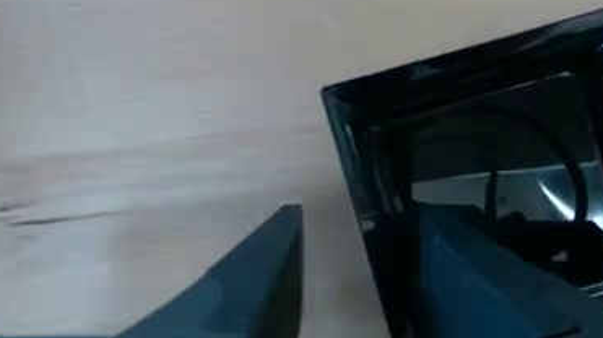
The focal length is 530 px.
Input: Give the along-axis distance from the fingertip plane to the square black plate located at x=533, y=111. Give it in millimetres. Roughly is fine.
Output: About 11 mm.
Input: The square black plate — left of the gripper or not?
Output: No.
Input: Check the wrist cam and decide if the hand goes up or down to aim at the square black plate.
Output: Up.
